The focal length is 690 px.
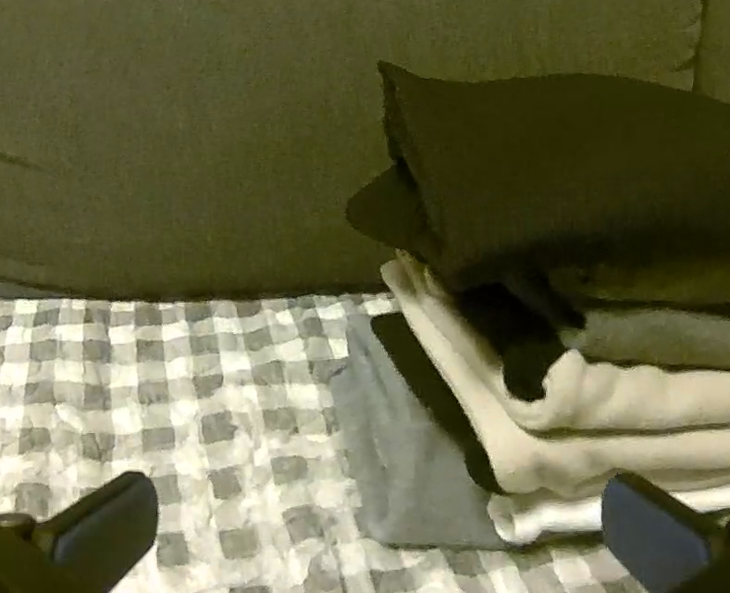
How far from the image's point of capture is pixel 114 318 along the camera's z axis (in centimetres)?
42.3

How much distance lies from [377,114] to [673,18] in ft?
0.801

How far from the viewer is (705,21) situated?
501 mm

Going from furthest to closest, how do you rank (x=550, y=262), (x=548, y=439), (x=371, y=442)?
(x=371, y=442)
(x=548, y=439)
(x=550, y=262)

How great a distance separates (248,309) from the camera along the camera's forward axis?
443 millimetres

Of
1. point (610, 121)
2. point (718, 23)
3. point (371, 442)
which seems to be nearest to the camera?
point (610, 121)

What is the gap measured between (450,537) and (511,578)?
0.107 feet

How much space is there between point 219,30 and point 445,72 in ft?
0.487

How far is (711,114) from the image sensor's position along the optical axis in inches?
10.90

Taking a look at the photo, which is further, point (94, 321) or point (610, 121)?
point (94, 321)

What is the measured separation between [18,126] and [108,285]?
132mm

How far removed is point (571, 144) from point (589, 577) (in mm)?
181

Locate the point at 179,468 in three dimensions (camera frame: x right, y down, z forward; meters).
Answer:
(-0.091, 0.084, 0.323)

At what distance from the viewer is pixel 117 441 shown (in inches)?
13.22

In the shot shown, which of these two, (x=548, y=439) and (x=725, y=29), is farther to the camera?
(x=725, y=29)

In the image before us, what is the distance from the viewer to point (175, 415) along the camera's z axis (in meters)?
0.356

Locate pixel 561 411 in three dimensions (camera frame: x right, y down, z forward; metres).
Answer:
(0.062, 0.036, 0.210)

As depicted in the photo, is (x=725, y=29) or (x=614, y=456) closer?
(x=614, y=456)

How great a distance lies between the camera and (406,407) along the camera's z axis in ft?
1.019

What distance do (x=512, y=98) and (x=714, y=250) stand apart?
0.126 m

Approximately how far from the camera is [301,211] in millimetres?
437

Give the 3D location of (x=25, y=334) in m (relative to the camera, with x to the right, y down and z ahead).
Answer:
(-0.213, 0.023, 0.398)

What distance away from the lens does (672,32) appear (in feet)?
1.497
